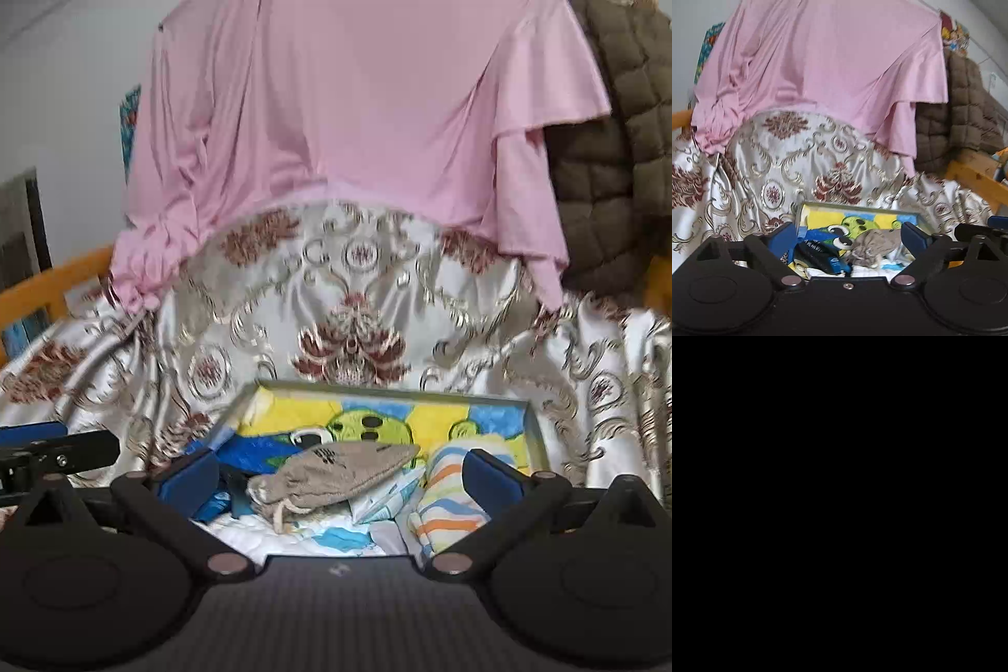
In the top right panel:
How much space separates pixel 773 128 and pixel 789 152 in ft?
0.410

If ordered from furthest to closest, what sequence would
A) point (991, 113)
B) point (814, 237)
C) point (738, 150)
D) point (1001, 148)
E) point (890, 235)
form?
point (991, 113) → point (1001, 148) → point (738, 150) → point (814, 237) → point (890, 235)

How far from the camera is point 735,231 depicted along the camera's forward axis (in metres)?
0.319

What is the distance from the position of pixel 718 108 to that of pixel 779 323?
83.6cm

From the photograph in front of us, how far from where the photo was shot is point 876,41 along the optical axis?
935mm

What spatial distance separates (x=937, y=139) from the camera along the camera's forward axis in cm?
78.5

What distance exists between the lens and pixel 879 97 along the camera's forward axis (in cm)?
98.6

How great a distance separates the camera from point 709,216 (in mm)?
244

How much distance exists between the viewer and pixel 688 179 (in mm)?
323

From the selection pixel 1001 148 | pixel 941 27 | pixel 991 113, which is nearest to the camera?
pixel 1001 148

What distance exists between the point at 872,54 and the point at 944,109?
1.679ft

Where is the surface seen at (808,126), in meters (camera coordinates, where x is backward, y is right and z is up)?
(-0.659, -0.111, 0.145)

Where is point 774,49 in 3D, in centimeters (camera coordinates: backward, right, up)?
(-81.7, -33.7, 60.7)

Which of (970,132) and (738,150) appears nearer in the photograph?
(738,150)

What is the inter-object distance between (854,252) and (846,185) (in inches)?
11.94

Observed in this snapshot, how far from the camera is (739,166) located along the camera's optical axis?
471mm

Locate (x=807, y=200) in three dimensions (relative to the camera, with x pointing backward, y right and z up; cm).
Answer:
(-51.2, -8.8, -8.8)

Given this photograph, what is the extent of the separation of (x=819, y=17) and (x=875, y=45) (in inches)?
14.23

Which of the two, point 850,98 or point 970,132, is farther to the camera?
point 850,98

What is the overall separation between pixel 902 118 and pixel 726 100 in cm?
78.4

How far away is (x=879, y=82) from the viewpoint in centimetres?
99.2

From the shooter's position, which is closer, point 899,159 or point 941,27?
point 899,159

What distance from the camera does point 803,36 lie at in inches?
32.39
